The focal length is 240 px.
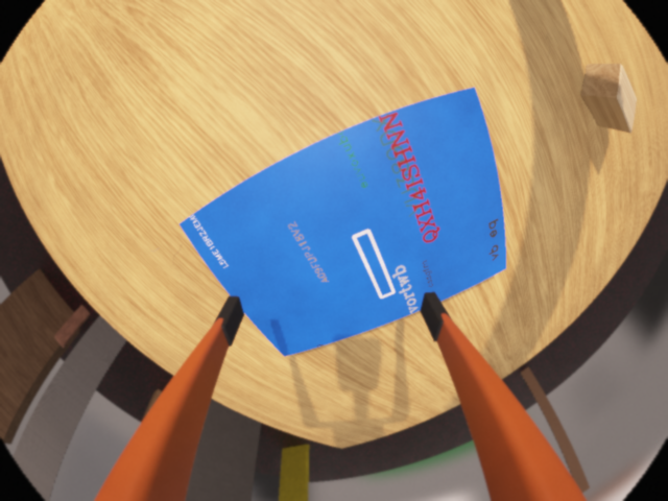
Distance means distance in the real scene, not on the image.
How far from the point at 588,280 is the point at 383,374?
273 mm

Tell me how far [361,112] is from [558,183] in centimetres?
15.7

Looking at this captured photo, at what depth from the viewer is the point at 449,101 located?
87mm

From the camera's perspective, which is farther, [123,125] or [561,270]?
[561,270]

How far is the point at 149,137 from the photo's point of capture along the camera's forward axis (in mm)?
98

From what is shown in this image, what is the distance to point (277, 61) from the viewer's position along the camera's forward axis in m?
0.087

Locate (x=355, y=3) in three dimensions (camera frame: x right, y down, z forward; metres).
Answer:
(0.011, -0.124, 0.072)

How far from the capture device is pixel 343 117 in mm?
103

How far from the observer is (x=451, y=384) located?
22.1 centimetres

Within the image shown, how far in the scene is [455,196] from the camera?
110 mm

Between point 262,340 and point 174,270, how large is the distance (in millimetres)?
84

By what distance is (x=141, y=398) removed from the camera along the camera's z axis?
155.8 centimetres

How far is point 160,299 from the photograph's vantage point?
151mm

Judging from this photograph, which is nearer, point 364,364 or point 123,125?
point 123,125

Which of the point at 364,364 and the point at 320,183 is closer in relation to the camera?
the point at 320,183

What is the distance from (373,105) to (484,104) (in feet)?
0.218

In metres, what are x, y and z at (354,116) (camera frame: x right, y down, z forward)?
(0.010, -0.065, 0.103)

